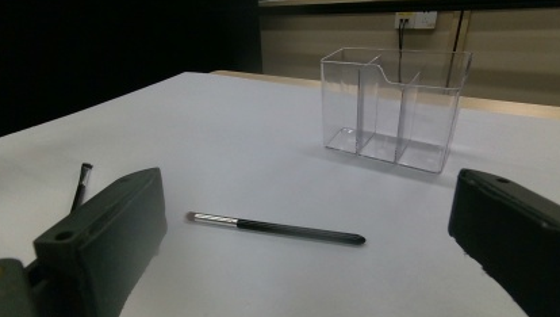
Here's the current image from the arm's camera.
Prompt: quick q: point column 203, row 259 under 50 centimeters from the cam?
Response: yes

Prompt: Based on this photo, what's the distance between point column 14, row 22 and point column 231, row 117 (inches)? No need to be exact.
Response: 27 inches

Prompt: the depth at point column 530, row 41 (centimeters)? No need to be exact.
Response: 113 centimeters

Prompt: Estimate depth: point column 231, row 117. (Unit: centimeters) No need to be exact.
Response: 45 centimeters

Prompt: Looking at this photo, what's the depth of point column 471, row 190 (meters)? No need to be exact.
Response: 0.08 meters

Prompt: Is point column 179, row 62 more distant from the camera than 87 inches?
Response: no

